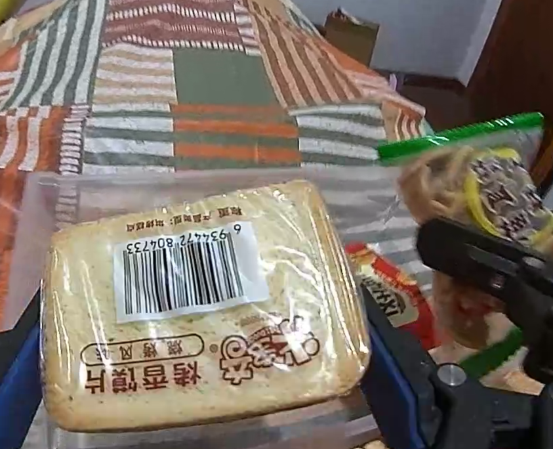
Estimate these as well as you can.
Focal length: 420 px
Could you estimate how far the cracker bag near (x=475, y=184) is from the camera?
about 147 millimetres
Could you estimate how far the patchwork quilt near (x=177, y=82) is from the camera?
about 412 millimetres
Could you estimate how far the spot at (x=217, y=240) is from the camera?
about 93 millimetres
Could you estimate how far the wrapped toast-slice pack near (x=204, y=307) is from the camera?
about 86 millimetres
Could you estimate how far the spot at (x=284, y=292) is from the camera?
about 89 millimetres
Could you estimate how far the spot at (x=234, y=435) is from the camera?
about 191 millimetres
